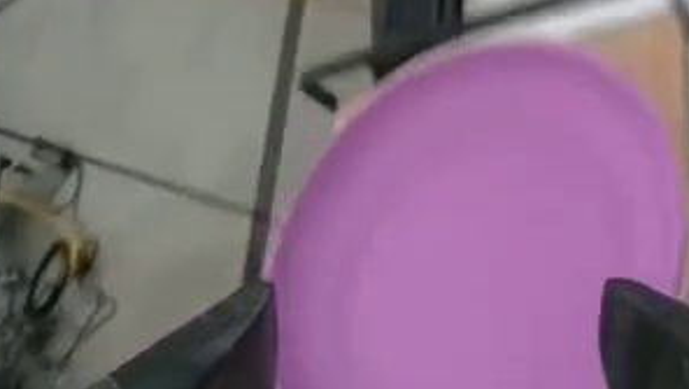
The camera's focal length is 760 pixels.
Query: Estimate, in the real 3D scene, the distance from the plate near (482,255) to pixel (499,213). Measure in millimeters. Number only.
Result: 19
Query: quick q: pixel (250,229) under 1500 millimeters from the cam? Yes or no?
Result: No.
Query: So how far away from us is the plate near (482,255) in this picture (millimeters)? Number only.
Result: 293
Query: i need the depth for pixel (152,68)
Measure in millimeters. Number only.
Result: 2591
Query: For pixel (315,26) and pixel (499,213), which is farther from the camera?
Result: pixel (315,26)
